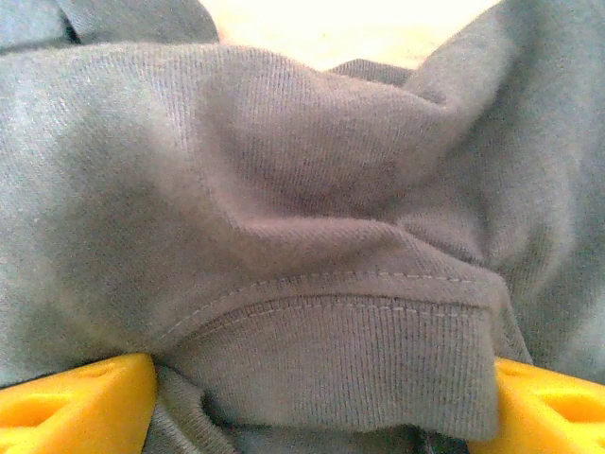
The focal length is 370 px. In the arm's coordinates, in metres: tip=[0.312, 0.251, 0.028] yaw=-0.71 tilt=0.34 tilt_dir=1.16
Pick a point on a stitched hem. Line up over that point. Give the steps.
Stitched hem: pixel (358, 288)
Where the gripper would land: (305, 371)
Gap right in the picture ~ 0.013 m
Gap up in the picture ~ 0.025 m
Picture right, in the arm's axes = (cos(yaw), sin(yaw)) = (cos(-0.71), sin(-0.71)) = (0.758, -0.652)
Picture up, in the arm's axes = (-sin(yaw), cos(yaw)) = (0.652, 0.758)
Move = gap right * picture right + gap up * picture up = 0.013 * (0.758, -0.652) + 0.025 * (0.652, 0.758) = (0.026, 0.010) m
Goal = tip + move = (0.312, 0.251) + (0.026, 0.010) = (0.338, 0.261) m
Distance to move = sqrt(0.026**2 + 0.010**2) = 0.028 m
Lined up before the move (within 0.02 m)? 0.028 >= 0.02, so no
